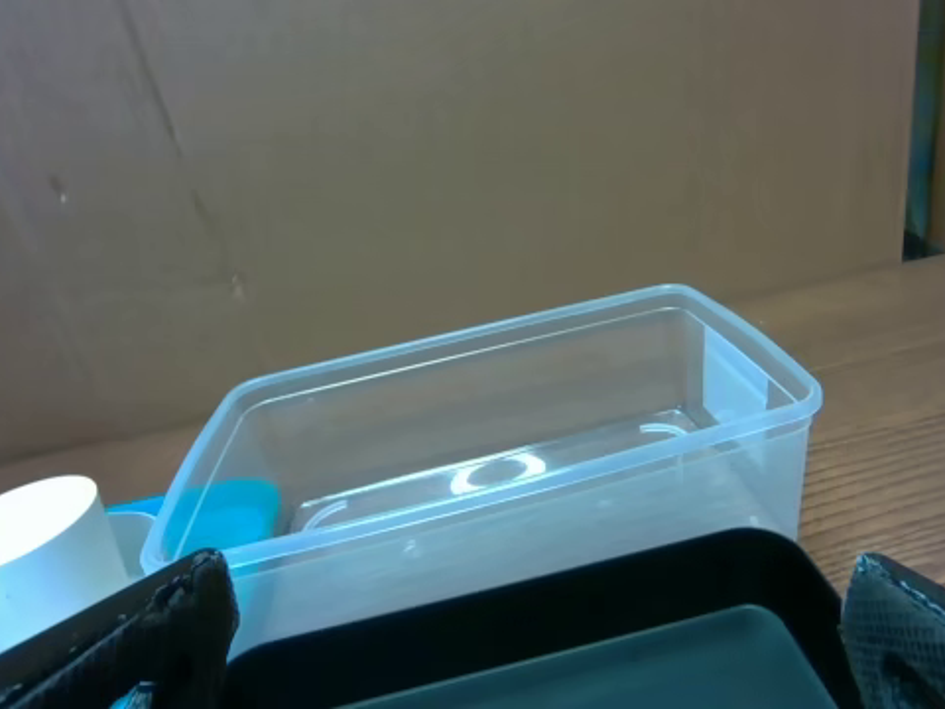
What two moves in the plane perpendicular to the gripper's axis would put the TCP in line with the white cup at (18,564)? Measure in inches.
left by 9.4 / down by 5.5
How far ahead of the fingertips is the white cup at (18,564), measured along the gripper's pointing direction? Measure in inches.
5.9
